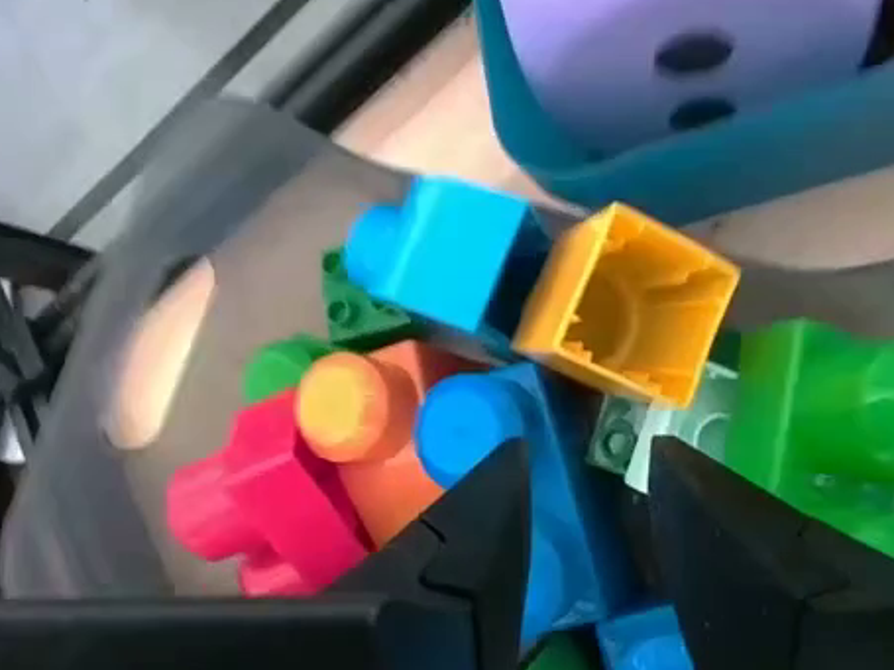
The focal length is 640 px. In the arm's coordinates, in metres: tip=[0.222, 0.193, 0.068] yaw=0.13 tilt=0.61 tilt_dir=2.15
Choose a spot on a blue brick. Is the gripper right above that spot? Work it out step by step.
Blue brick: pixel (551, 502)
Spot straight below the gripper: (614, 460)
Error right in the image ≈ -0.013 m
Error up in the image ≈ -0.008 m
Image right, in the arm's axes = (cos(yaw), sin(yaw)) = (cos(0.13), sin(0.13)) = (0.992, 0.130)
Image up, in the arm's axes = (-sin(yaw), cos(yaw)) = (-0.130, 0.992)
Move = error right × image right + error up × image up = -0.013 × (0.992, 0.130) + (-0.008) × (-0.130, 0.992) = (-0.012, -0.010) m
Goal = tip + move = (0.222, 0.193) + (-0.012, -0.010) = (0.210, 0.183) m
Length of the move = √((-0.012)² + (-0.010)²) = 0.016 m
Lined up (within 0.02 m)? 0.016 < 0.02, so yes
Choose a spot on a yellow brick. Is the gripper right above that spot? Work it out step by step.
Yellow brick: pixel (629, 305)
Spot straight below the gripper: (614, 460)
Error right in the image ≈ 0.004 m
Error up in the image ≈ 0.035 m
Image right, in the arm's axes = (cos(yaw), sin(yaw)) = (cos(0.13), sin(0.13)) = (0.992, 0.130)
Image up, in the arm's axes = (-sin(yaw), cos(yaw)) = (-0.130, 0.992)
Move = error right × image right + error up × image up = 0.004 × (0.992, 0.130) + 0.035 × (-0.130, 0.992) = (-0.001, 0.035) m
Goal = tip + move = (0.222, 0.193) + (-0.001, 0.035) = (0.221, 0.228) m
Length of the move = √((-0.001)² + 0.035²) = 0.035 m
Lined up (within 0.02 m)? 0.035 ≥ 0.02, so no
